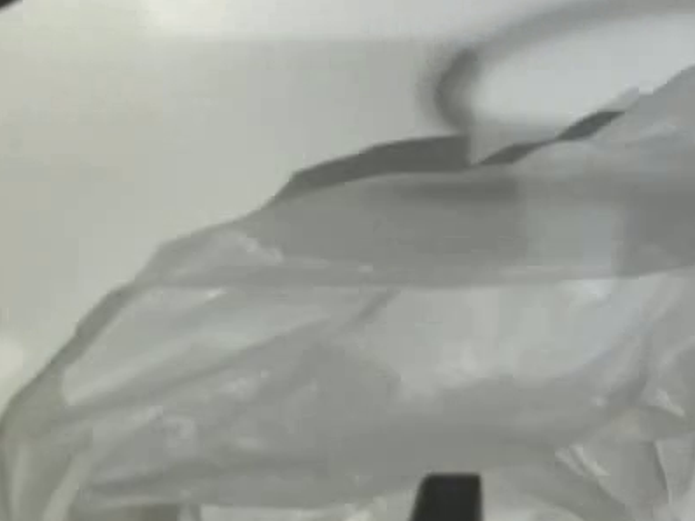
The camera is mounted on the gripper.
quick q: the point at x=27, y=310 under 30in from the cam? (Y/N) Y.
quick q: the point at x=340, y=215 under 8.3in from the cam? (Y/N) N.
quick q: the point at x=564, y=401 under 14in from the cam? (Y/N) Y.
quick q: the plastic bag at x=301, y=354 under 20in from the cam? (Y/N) Y.
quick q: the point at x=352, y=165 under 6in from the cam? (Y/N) N.
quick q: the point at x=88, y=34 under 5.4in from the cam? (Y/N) N.
